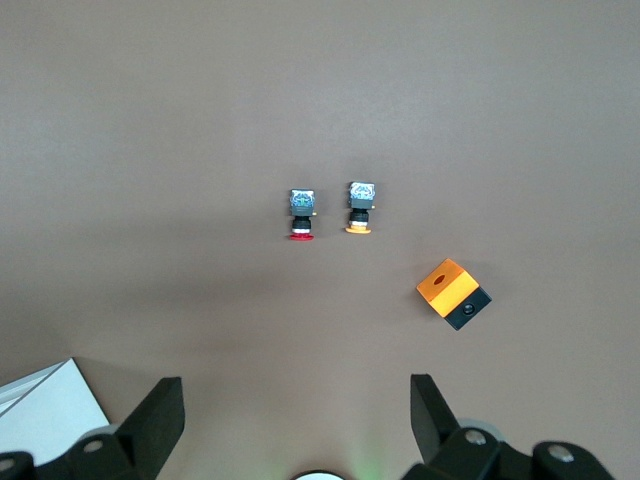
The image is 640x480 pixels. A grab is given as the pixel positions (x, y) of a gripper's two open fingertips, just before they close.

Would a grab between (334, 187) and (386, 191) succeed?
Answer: Yes

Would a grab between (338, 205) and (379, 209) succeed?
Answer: Yes

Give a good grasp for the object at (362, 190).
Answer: [[343, 205], [376, 207]]

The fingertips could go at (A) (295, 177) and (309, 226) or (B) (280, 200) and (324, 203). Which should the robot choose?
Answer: B

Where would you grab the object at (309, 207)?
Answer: [[285, 202], [319, 202]]

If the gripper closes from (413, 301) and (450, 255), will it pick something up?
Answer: No

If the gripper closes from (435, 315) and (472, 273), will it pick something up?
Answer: Yes

